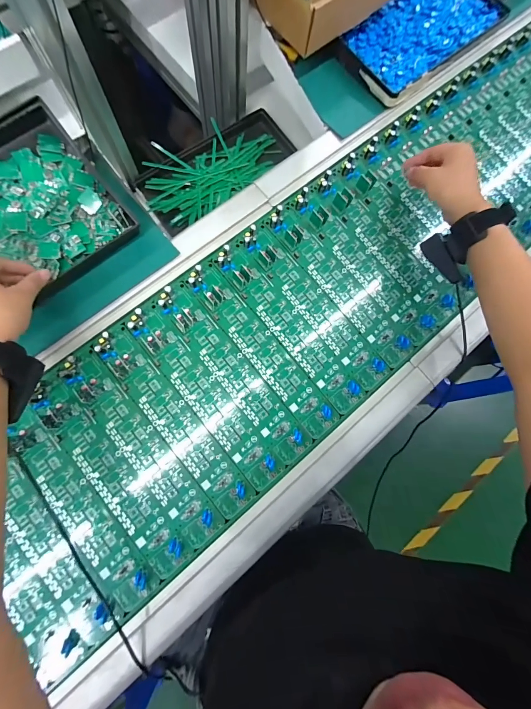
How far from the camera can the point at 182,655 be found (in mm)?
427

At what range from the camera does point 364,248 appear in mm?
439

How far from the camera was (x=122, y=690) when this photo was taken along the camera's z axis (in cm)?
31.1

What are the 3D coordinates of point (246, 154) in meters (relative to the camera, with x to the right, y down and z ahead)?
(-0.034, -0.363, 0.543)

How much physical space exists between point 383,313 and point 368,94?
353 millimetres

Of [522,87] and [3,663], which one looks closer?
[3,663]

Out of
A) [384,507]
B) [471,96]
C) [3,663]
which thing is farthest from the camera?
[384,507]

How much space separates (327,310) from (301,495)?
244 millimetres

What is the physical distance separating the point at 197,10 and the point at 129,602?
0.817 metres

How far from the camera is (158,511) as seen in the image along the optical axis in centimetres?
35.6

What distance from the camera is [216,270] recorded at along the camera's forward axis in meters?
0.413

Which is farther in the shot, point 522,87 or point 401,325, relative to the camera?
point 522,87

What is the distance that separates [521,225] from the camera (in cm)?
47.0

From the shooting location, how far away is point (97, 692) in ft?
1.003

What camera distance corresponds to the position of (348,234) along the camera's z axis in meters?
0.441

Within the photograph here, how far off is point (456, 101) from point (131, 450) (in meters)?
0.734

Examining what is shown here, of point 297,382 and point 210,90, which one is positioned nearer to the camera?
point 297,382

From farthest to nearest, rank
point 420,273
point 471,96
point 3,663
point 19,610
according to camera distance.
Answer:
point 471,96
point 420,273
point 19,610
point 3,663

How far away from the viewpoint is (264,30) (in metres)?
0.435

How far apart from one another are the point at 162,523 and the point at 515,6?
1023mm

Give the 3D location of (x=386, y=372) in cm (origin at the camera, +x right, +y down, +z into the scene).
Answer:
(16.7, 2.4, 41.0)

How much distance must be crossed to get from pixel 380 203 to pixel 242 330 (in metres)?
0.289

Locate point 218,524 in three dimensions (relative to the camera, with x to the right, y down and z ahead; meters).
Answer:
(-0.057, 0.205, 0.359)
